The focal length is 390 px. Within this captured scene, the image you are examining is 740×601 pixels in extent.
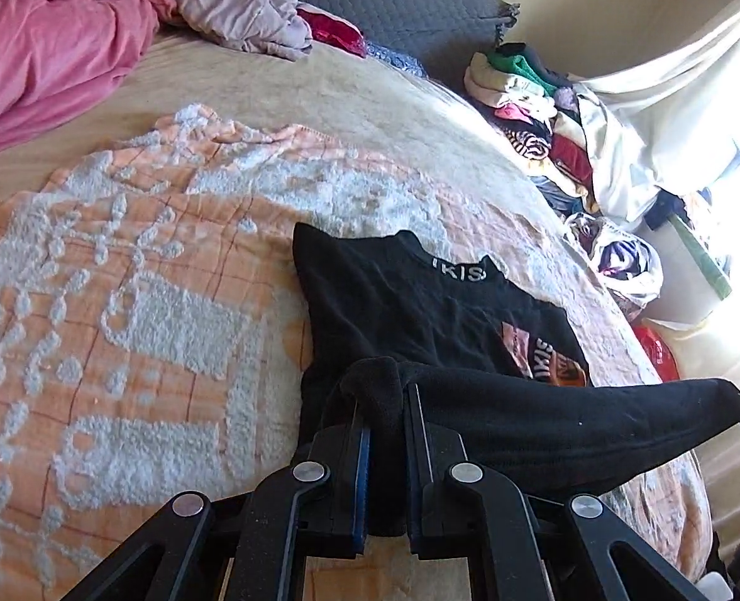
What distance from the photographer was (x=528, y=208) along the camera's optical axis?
88.4cm

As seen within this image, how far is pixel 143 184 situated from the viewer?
1.138ft

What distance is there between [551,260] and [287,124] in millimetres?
561

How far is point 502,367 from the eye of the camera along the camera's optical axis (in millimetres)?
375

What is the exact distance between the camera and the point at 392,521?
3.91 inches

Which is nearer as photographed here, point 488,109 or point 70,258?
point 70,258

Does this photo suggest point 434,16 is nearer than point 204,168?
No

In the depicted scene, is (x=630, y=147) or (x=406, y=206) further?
(x=630, y=147)

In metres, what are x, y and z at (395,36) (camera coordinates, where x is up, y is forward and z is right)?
(1.342, 1.639, 0.118)

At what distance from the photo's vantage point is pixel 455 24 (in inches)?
64.12

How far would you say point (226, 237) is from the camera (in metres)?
0.35

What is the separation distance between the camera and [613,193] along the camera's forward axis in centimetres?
166.1

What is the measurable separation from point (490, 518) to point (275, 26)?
1.16 metres

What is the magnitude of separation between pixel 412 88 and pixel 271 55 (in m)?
0.58

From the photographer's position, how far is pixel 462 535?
0.06m

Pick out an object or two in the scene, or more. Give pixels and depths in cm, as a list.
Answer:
- orange-and-white blanket [103, 312]: 24.1 cm

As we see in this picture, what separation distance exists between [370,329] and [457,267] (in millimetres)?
196

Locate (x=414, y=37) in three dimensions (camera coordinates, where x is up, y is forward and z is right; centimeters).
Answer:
(135.3, 165.1, 21.3)
